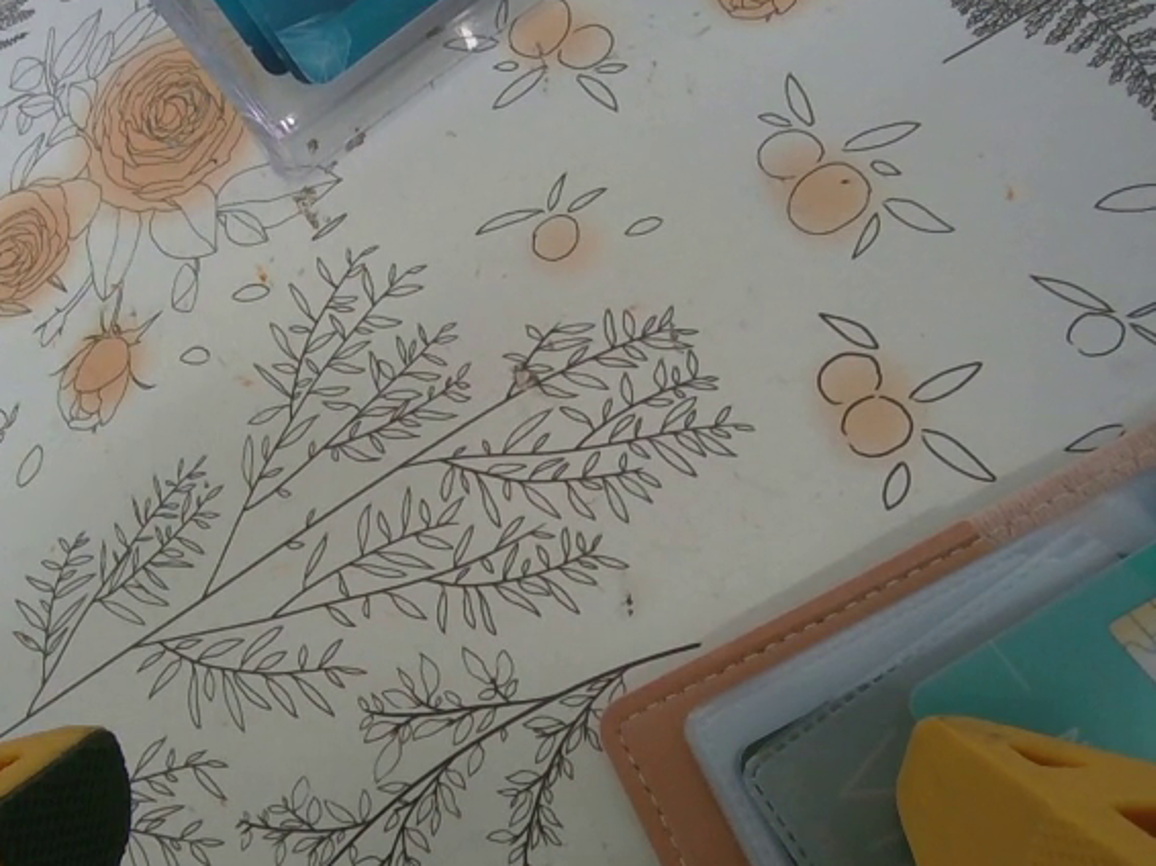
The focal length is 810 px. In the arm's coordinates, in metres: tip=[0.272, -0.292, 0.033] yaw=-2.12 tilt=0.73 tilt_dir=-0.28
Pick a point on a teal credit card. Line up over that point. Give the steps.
Teal credit card: pixel (1071, 672)
Spot straight below the gripper: (554, 744)
Gap right in the image ≈ 0.065 m
Gap up in the image ≈ 0.009 m
Image right, in the arm's axes = (cos(yaw), sin(yaw)) = (cos(-2.12), sin(-2.12)) = (-0.522, -0.853)
Image up, in the arm's axes = (-sin(yaw), cos(yaw)) = (0.853, -0.522)
Move = gap right × image right + gap up × image up = 0.065 × (-0.522, -0.853) + 0.009 × (0.853, -0.522) = (-0.026, -0.060) m
New position = tip + move = (0.272, -0.292) + (-0.026, -0.060) = (0.246, -0.352) m
Distance to move = √((-0.026)² + (-0.060)²) = 0.065 m
Lined up already (within 0.02 m)? 0.065 ≥ 0.02, so no
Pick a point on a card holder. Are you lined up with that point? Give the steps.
Card holder: pixel (703, 860)
Spot straight below the gripper: (554, 744)
Gap right in the image ≈ 0.021 m
Gap up in the image ≈ -0.014 m
Image right, in the arm's axes = (cos(yaw), sin(yaw)) = (cos(-2.12), sin(-2.12)) = (-0.522, -0.853)
Image up, in the arm's axes = (-sin(yaw), cos(yaw)) = (0.853, -0.522)
Move = gap right × image right + gap up × image up = 0.021 × (-0.522, -0.853) + (-0.014) × (0.853, -0.522) = (-0.023, -0.011) m
New position = tip + move = (0.272, -0.292) + (-0.023, -0.011) = (0.249, -0.303) m
Distance to move = √((-0.023)² + (-0.011)²) = 0.025 m
Lined up (within 0.02 m)? 0.025 ≥ 0.02, so no
